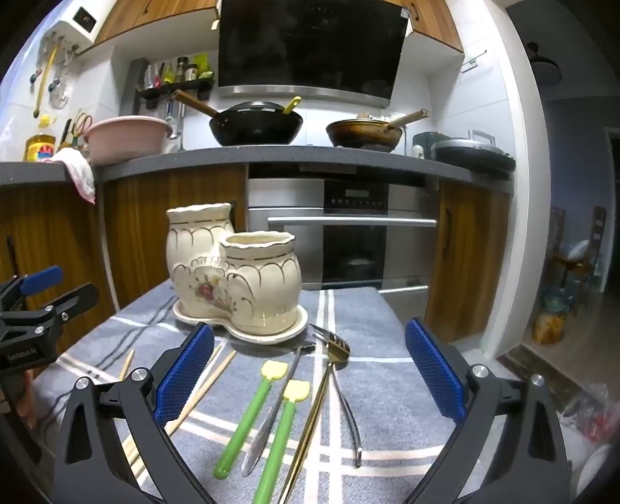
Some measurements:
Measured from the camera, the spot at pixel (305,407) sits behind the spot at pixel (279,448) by 0.04 m.
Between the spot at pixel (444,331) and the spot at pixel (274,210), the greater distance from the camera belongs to the spot at pixel (444,331).
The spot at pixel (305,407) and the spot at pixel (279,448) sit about 0.05 m from each other.
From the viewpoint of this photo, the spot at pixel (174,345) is 0.24 m away.
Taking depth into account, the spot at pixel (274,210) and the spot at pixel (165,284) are 0.33 m apart.
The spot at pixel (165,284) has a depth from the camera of 0.42 m.
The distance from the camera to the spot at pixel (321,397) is 0.17 m.
